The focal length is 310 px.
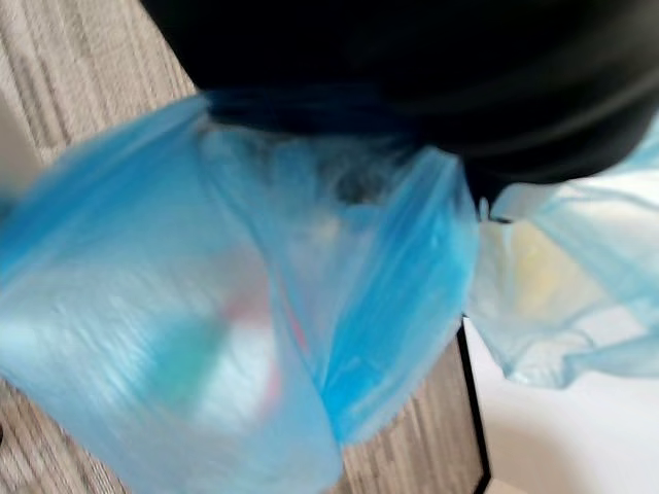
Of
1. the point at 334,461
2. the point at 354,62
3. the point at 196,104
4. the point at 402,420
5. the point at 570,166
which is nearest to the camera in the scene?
the point at 354,62

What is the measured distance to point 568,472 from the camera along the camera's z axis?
1.124 metres

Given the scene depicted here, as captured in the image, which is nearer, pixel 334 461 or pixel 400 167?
pixel 400 167

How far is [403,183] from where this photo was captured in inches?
4.16

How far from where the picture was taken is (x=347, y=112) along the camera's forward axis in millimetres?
76

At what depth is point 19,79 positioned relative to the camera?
43.6 centimetres

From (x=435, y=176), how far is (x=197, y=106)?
10.1 cm

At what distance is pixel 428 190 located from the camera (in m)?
0.111

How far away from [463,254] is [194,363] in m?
0.145

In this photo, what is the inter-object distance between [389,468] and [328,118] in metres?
1.211

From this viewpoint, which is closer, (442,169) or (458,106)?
(458,106)

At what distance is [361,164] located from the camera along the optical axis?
0.095 meters

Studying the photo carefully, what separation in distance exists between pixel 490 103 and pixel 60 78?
2.148 ft

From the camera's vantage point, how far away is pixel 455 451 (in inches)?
54.09

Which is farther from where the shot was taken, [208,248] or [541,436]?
[541,436]

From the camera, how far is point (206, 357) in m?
0.162

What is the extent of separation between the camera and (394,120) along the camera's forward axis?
76 millimetres

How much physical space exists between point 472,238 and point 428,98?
84mm

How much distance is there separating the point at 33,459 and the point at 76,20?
662mm

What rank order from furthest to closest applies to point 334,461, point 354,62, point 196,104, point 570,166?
point 334,461
point 196,104
point 570,166
point 354,62

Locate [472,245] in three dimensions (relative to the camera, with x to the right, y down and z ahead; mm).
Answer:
(58, -4, 137)

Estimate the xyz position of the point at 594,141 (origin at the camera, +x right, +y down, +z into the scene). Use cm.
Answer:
(6.4, -2.9, 7.9)

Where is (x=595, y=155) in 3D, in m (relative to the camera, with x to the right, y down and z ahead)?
(0.071, -0.028, 0.087)
